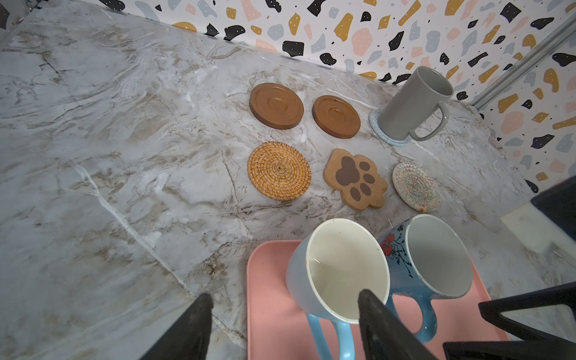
- To grasp the tan rattan coaster @ (279, 168), what opening width is needed?
[A] 20.3 cm
[B] 5.4 cm
[C] 10.5 cm
[D] 39.2 cm
- [C] 10.5 cm
- Who is nearer to the camera, the cork paw coaster @ (351, 173) or the tray?
[A] the tray
[B] the cork paw coaster
- [A] the tray
- For a 6 cm opening, is the cork paw coaster @ (351, 173) narrow enough?
[A] Yes
[B] No
- [B] No
- What's the range from the camera to the grey-blue coaster @ (373, 118)?
[A] 14.7 cm
[B] 46.6 cm
[C] 31.7 cm
[D] 21.6 cm
- [B] 46.6 cm
